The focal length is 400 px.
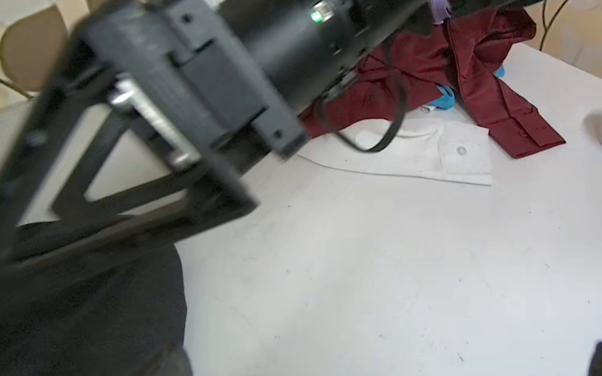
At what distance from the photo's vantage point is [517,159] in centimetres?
45.6

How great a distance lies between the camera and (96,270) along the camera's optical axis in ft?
0.493

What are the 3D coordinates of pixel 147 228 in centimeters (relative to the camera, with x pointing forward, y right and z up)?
(14.5, -4.7, -1.1)

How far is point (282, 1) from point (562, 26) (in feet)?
2.375

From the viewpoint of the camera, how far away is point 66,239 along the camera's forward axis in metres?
0.149

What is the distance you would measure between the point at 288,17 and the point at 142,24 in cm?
4.5

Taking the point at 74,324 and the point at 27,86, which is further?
the point at 27,86

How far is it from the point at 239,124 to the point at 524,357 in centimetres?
31.2

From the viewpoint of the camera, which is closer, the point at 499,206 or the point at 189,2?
the point at 189,2

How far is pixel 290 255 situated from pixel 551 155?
0.345 metres

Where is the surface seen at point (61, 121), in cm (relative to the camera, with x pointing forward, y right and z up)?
(13.3, -6.7, 1.9)

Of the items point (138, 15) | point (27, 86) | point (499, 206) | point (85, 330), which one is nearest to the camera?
point (138, 15)

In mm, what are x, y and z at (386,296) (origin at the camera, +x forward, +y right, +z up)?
(360, 79, -89)

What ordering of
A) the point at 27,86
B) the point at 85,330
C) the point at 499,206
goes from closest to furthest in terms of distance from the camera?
1. the point at 85,330
2. the point at 499,206
3. the point at 27,86

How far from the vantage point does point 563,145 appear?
466 mm

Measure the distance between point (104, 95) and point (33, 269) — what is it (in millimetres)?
56

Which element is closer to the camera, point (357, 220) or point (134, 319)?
point (134, 319)

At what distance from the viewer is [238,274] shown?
0.386m

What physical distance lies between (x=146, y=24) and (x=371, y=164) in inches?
14.23

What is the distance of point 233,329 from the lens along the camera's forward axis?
35.4 centimetres

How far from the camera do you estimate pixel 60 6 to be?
0.542 m

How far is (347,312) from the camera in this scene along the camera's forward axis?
354 mm

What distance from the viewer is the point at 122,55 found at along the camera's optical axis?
12.0cm
